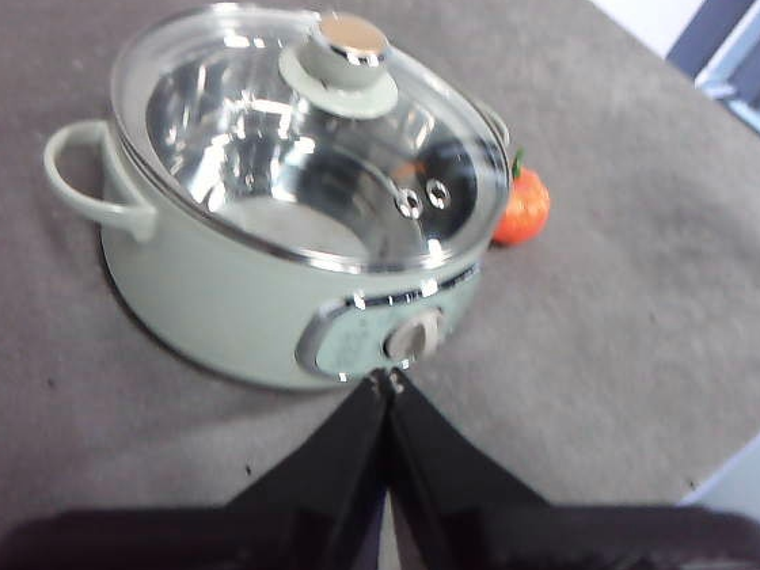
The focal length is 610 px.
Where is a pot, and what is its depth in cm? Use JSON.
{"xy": [299, 209], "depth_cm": 49.8}
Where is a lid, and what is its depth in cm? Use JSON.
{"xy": [254, 137], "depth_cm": 45.4}
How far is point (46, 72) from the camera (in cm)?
53.1
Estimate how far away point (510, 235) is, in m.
0.56
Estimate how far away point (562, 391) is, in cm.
47.6
